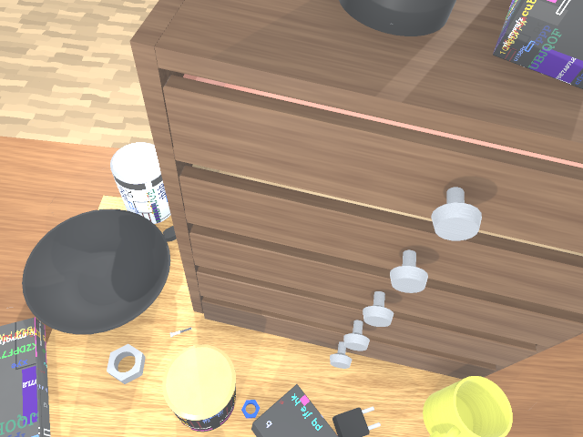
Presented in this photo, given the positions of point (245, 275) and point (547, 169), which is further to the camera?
point (245, 275)

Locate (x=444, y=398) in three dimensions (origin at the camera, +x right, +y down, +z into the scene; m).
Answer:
(0.178, 0.210, 0.484)

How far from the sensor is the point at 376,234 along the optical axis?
12.21 inches

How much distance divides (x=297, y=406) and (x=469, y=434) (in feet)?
0.614

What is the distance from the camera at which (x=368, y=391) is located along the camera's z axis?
54.1 cm

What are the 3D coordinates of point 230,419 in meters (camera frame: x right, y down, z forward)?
(-0.075, 0.245, 0.504)

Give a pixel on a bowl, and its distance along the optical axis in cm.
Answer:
(96, 271), 58.2 cm

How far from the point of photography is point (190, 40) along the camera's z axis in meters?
0.232

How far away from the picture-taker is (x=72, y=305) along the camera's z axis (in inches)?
21.64

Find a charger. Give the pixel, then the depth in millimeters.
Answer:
(352, 423), 501 millimeters

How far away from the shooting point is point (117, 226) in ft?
1.975

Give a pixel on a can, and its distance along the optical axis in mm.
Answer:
(200,387), 418 mm

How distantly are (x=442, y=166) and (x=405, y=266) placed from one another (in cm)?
9.0

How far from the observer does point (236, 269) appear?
40.7 centimetres

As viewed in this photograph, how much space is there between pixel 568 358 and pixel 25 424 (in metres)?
0.704

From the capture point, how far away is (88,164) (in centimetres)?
68.6

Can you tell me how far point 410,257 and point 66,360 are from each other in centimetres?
45.1

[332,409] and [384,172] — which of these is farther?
[332,409]

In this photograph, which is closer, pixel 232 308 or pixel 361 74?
pixel 361 74

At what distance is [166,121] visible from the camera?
0.272m
